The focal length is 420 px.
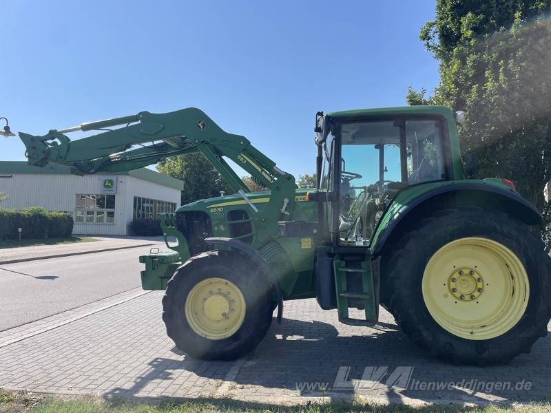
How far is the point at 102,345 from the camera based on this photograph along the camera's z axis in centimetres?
517

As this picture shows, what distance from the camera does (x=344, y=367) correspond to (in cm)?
427

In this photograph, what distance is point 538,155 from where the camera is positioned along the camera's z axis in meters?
7.97

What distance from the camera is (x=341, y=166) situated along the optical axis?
4.75m

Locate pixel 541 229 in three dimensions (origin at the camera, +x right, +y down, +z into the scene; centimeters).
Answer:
(523, 45, 824)

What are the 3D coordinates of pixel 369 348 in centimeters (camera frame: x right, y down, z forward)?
(110, 167, 490)

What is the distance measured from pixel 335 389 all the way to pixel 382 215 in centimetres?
190

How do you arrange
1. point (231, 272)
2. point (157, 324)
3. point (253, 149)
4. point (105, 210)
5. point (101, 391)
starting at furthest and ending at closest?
point (105, 210) → point (157, 324) → point (253, 149) → point (231, 272) → point (101, 391)

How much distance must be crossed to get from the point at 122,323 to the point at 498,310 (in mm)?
5110

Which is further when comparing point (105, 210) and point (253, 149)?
point (105, 210)

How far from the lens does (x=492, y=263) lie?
173 inches

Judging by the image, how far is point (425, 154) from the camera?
15.9ft

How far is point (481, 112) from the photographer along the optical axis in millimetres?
8336

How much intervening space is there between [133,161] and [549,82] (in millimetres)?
7234

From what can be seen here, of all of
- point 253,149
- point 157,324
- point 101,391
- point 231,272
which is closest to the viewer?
point 101,391

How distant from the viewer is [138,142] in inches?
209

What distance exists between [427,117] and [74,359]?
15.7 feet

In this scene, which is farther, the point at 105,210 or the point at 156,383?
the point at 105,210

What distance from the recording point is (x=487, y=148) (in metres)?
8.61

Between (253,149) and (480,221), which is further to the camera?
(253,149)

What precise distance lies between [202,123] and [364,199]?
2203 mm

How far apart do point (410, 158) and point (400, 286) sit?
1522 millimetres

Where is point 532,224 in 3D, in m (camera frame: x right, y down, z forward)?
(2.79, 0.19, 4.54)
